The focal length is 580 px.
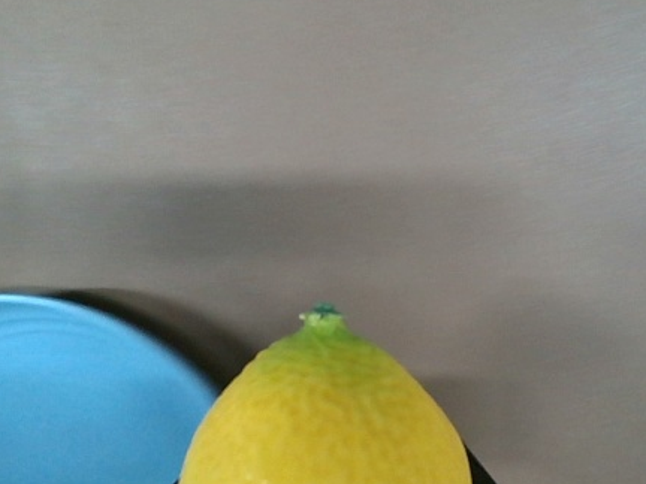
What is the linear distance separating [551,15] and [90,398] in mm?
220

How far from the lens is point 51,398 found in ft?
0.782

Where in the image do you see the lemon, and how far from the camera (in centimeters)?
(320, 481), 9.6 centimeters

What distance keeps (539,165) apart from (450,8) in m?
0.061

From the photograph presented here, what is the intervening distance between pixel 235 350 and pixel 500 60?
14.4 centimetres

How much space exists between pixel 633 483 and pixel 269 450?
0.543 feet

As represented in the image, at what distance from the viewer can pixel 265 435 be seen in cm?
10.5

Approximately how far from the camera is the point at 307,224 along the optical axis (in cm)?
21.5

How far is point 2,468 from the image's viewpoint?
0.248 metres

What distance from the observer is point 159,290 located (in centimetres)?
23.1

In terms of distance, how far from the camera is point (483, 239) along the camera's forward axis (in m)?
0.201

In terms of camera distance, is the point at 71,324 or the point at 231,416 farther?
the point at 71,324

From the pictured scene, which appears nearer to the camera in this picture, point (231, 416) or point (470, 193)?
point (231, 416)

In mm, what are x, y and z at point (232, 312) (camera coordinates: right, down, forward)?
(-34, 27, 226)

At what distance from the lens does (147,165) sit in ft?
0.738

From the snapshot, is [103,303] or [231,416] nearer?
[231,416]

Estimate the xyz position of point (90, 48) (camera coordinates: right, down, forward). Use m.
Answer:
(-0.086, -0.072, 0.224)

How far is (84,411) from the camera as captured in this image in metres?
0.236
